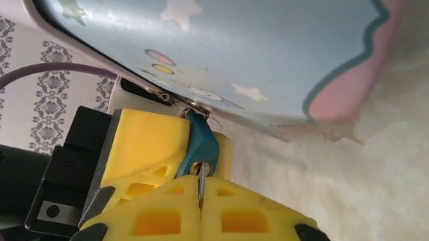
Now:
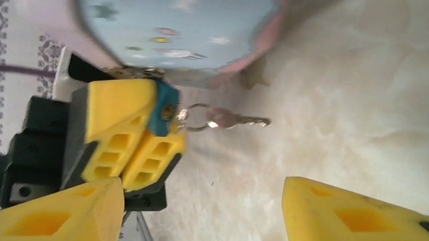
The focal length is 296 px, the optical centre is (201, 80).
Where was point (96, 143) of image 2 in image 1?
moved
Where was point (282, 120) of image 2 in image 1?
[380, 188]
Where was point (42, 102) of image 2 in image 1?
moved
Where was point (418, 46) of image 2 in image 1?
out of view
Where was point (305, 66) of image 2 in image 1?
[417, 134]
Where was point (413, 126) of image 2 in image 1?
out of view
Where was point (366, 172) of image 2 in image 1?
out of view
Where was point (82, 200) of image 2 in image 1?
on the gripper
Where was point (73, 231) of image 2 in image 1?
on the gripper
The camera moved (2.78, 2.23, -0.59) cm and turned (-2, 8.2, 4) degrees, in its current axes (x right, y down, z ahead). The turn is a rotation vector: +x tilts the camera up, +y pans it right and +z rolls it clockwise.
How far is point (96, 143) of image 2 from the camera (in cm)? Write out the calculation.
Same point in image 1: it moved, so can't triangulate
Depth by eye: about 13.9 cm
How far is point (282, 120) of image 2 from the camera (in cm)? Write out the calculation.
Same point in image 1: (380, 188)
Lens distortion: small
With the camera's turn undone = (380, 188) rotated by (2, -8.2, -4) degrees = (331, 159)
Shift in x = 331 - 282 = 49 px
Pixels from centre = 331 - 201 = 130 px
Depth = (focal length * move right - pixels from centre * move ahead) / shift = (296 * 2.78 - 130 * (-0.59)) / 49 = (822.88 - (-76.7)) / 49 = 899.58 / 49 = 18.4 cm
